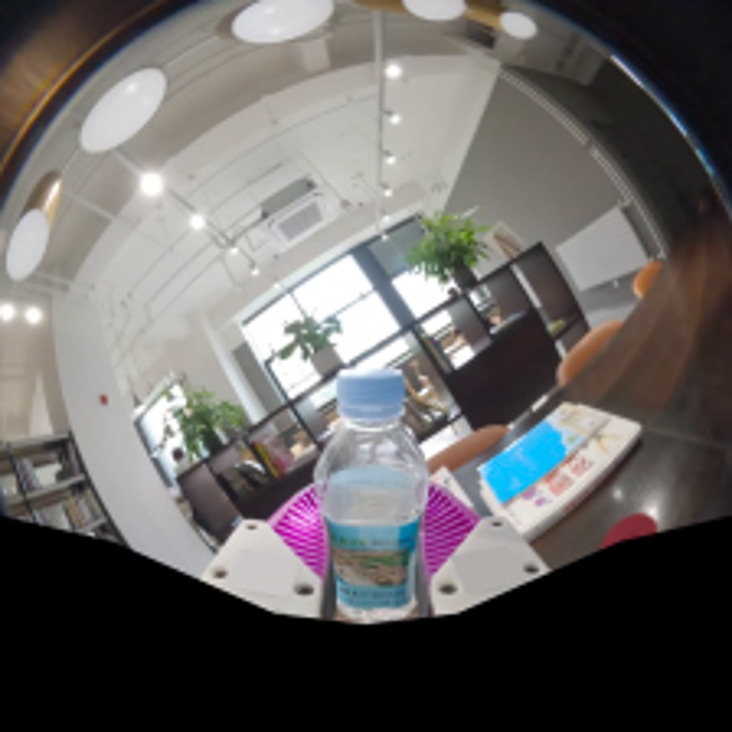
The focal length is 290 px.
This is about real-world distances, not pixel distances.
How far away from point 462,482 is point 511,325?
114.7 centimetres

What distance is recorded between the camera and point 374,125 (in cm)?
314.9

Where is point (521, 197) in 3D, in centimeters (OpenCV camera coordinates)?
(223.2, -242.4, 314.5)

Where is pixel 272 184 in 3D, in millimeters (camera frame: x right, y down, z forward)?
(-1402, -2685, 3461)

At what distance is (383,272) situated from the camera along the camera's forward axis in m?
6.001

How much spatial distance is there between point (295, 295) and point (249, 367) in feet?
6.216

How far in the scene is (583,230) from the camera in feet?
7.902

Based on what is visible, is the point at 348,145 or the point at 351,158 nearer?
the point at 348,145

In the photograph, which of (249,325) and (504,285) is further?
(249,325)

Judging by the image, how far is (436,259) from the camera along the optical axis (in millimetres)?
1606

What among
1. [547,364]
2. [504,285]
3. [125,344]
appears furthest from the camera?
[125,344]

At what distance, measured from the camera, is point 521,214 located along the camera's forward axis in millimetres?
3397

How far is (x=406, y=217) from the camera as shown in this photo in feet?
19.518

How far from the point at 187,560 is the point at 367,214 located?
6.618 meters

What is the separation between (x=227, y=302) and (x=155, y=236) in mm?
2963

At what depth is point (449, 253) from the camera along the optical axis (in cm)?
156.6

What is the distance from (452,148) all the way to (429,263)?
12.734 feet

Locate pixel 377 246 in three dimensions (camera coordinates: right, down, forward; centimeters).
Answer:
(23.3, -265.7, 604.5)

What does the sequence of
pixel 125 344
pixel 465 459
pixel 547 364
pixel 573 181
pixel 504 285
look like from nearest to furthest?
pixel 465 459 → pixel 547 364 → pixel 504 285 → pixel 573 181 → pixel 125 344

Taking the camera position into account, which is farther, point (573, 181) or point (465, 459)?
point (573, 181)

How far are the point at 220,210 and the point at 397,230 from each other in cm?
401.7

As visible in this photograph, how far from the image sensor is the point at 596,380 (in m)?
0.543

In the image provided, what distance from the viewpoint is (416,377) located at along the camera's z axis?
5119 mm
